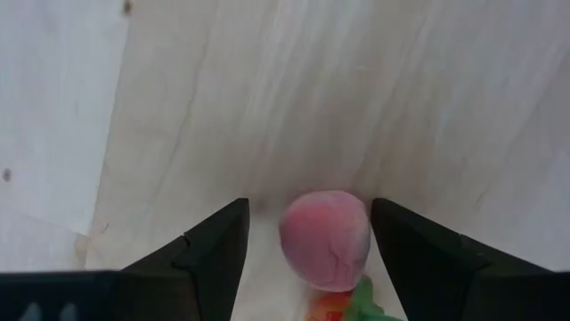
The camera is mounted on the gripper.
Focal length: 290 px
**Can the hand, opened 10 mm, get around the pink toy fruit located at (325, 226)? Reply YES or NO.**
NO

**Tell me the distance from the viewpoint to the pink toy fruit located at (325, 226). Answer in a sentence.**
I'd say 89 mm.

